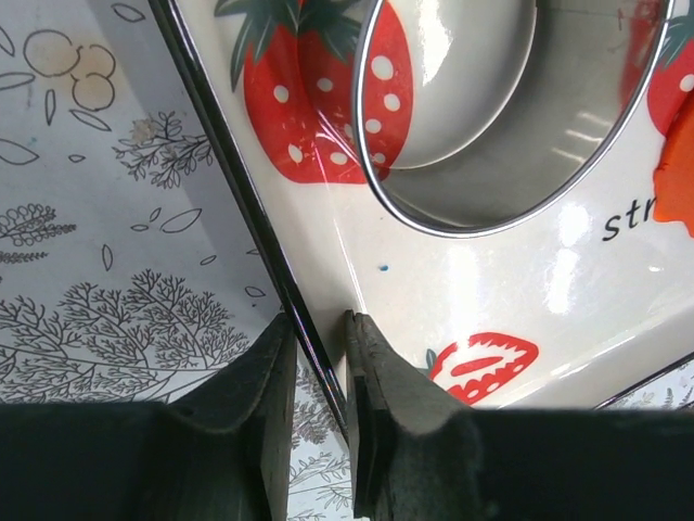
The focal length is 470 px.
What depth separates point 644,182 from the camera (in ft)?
0.574

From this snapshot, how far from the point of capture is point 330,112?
113 millimetres

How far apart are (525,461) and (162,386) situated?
0.427 ft

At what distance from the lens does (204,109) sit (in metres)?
0.104

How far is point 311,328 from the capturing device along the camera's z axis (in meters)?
0.147

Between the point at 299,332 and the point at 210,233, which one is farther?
the point at 299,332

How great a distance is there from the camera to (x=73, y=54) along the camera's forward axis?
92 mm

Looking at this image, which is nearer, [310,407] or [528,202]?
[528,202]

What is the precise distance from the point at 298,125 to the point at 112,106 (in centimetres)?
4.2

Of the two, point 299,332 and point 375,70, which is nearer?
point 375,70

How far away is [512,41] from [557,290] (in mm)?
105

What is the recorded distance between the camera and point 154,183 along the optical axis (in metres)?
0.112

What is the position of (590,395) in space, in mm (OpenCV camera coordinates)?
(128, 71, 247)

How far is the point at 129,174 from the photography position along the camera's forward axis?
10.8 centimetres

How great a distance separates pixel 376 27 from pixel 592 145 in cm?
7.3

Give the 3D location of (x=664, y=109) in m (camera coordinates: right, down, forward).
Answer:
(0.107, -0.051, 0.159)

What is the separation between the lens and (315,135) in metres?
0.117
